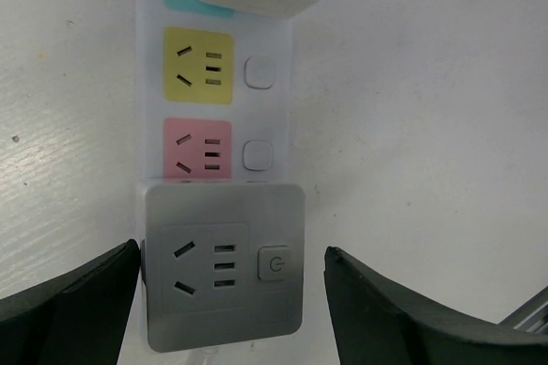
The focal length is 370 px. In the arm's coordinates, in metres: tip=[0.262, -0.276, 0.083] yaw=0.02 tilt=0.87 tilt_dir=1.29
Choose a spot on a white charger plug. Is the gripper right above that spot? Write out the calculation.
White charger plug: at (223, 242)
Where the gripper would land: (231, 253)
Error right in the picture: about -0.009 m
Error up in the picture: about 0.007 m
Picture right, in the arm's axes = (cos(yaw), sin(yaw)) = (cos(0.02), sin(0.02)) = (1.000, 0.020)
Picture up, in the arm's axes = (-sin(yaw), cos(yaw)) = (-0.020, 1.000)
Move = error right * picture right + error up * picture up = -0.009 * (1.000, 0.020) + 0.007 * (-0.020, 1.000) = (-0.009, 0.007) m
New position = tip + move = (0.262, -0.276) + (-0.009, 0.007) = (0.253, -0.269) m
Distance to move = sqrt((-0.009)^2 + 0.007^2) = 0.011 m
Lined up (within 0.02 m)? 0.011 < 0.02, so yes
